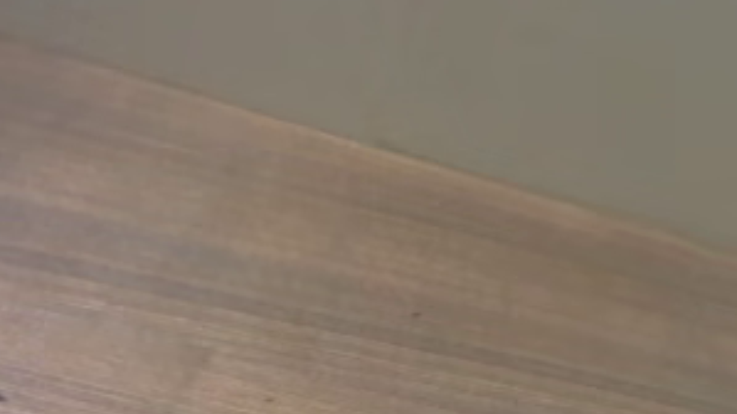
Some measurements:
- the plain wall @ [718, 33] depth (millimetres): 548
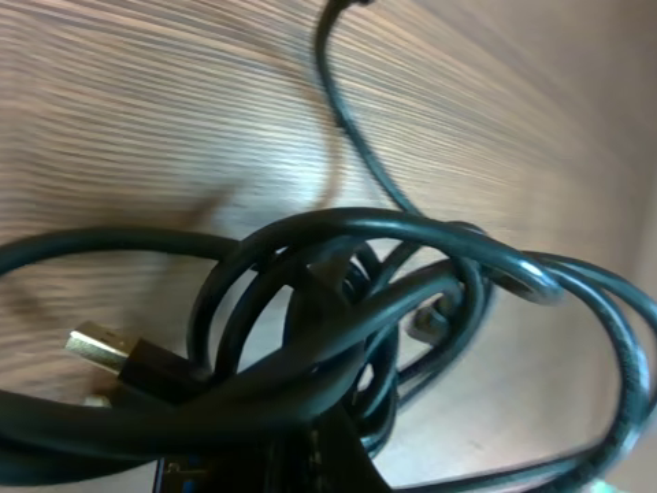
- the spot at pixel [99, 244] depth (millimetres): 115
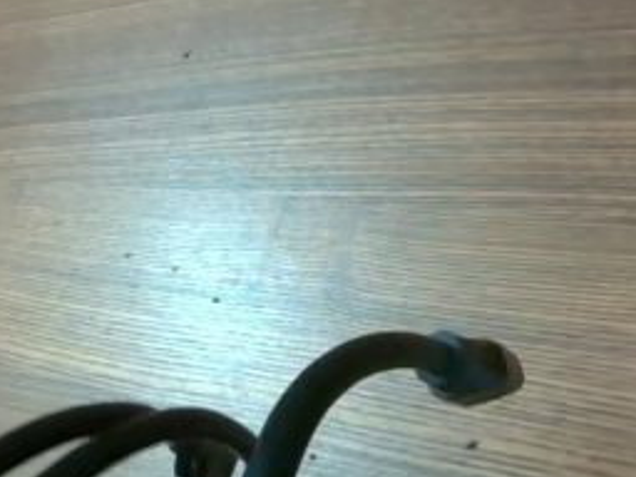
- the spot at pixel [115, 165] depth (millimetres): 413
